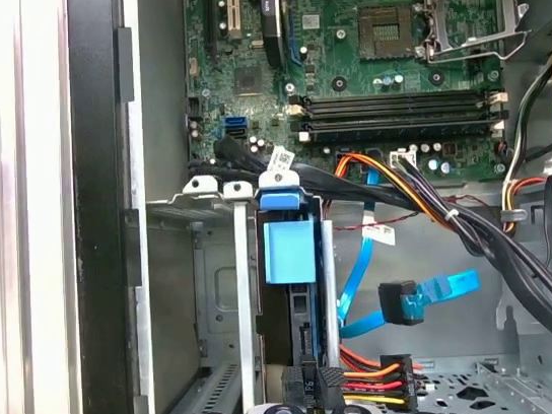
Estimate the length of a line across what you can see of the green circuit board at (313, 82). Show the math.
True size ≈ 24.4 cm
Opposite edges: (188, 82), (501, 82)
Size in pixels = 501 - 188 = 313 px
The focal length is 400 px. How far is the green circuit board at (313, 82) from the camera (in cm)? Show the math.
Depth = focal length · true size / size in pixels = 400 · 24.4 / 313 = 31.2 cm
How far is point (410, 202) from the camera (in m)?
0.261
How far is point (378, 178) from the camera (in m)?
0.280
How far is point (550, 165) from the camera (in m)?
0.307
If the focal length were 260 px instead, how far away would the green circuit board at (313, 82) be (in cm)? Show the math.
Depth = focal length · true size / size in pixels = 260 · 24.4 / 313 = 20.3 cm
